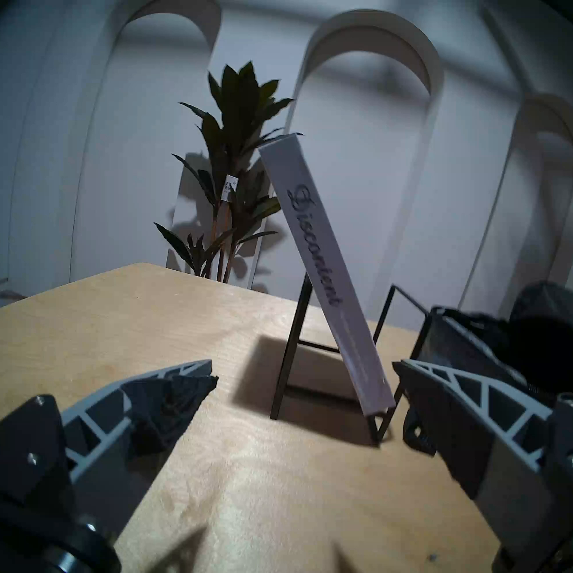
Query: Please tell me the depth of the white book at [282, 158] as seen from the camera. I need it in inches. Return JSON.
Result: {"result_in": 7.8}
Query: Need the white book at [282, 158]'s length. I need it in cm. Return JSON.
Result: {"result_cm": 23.5}
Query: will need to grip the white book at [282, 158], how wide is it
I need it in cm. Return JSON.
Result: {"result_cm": 3.0}
